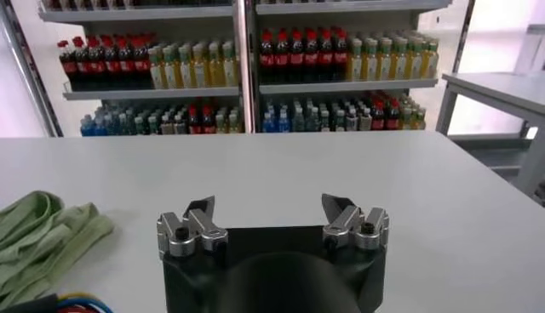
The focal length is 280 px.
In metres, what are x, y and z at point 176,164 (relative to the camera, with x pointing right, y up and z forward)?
(-0.176, -0.012, 0.497)

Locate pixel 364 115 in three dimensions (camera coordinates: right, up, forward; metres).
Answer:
(0.445, 0.213, 1.401)

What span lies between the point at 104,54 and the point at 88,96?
218 mm

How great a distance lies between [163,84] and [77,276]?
1226 mm

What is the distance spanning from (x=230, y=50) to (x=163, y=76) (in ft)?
1.155

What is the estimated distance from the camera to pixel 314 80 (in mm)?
1370

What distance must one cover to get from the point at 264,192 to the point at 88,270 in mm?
230

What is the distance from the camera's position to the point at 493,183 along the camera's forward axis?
41.5cm

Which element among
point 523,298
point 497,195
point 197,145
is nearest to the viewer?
point 523,298

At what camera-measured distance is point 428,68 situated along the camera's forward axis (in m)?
1.306

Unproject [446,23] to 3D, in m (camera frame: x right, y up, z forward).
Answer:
(0.914, 0.716, 1.475)

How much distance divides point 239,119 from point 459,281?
1.281 m

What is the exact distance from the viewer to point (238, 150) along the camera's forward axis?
1.767 ft

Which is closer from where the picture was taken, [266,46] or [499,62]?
[266,46]

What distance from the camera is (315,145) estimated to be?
556 millimetres

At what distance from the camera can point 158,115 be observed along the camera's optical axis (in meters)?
1.480

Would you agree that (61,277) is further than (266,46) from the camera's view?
No

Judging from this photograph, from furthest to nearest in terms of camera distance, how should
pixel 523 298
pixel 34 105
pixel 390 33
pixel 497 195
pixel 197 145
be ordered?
pixel 34 105 > pixel 390 33 > pixel 197 145 > pixel 497 195 > pixel 523 298

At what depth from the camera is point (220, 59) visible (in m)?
1.345

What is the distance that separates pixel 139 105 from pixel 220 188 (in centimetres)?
139.7

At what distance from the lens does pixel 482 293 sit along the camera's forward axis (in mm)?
261

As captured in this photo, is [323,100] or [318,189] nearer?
[318,189]

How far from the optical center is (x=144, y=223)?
36.0 centimetres
